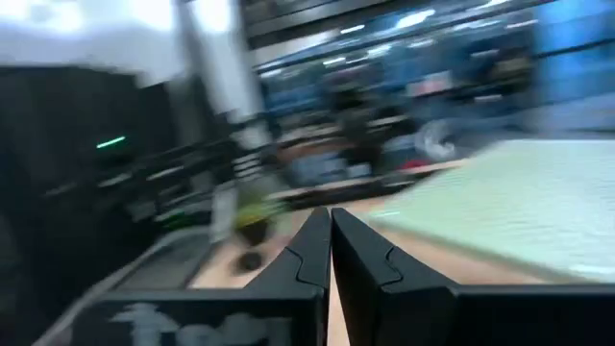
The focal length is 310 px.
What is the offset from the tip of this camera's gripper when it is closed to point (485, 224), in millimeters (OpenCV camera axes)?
(144, 25, 161)

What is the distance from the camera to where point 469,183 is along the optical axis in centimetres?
36.6

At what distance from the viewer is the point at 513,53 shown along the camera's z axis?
3.198 m

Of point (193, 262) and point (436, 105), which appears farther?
point (436, 105)

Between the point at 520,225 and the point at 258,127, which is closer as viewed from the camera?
the point at 520,225

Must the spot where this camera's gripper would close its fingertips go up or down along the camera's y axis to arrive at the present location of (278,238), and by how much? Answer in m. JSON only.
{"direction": "down", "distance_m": 0.118}

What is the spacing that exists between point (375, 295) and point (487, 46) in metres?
3.839

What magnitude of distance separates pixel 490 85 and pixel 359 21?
1.526 metres

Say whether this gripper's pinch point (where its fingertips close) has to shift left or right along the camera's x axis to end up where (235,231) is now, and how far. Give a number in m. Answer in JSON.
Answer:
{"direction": "left", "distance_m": 0.154}

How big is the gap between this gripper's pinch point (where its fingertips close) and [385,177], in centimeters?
71.3

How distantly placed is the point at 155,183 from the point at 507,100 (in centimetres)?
361.2

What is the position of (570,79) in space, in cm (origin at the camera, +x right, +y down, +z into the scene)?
(273.8, -98.0, 323.4)

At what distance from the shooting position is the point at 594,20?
3110mm

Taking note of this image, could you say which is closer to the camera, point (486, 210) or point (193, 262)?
point (486, 210)

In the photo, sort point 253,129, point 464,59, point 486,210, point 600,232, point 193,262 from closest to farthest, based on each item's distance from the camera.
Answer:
point 600,232 → point 486,210 → point 193,262 → point 253,129 → point 464,59

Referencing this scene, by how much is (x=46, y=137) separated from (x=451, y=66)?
133.83 inches

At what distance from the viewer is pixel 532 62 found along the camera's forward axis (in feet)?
10.563

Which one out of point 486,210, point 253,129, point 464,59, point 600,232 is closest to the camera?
point 600,232

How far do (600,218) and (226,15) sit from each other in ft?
9.149

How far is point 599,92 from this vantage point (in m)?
3.230

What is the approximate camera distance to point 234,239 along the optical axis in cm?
71.3

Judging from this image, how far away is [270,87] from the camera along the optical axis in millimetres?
3011

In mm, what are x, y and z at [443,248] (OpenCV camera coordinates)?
(117, 64, 269)

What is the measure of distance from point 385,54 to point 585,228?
3.205 m

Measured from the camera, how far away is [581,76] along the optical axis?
3219mm

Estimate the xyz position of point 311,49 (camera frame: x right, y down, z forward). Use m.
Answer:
(0.046, -1.183, 2.996)

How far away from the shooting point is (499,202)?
0.996ft
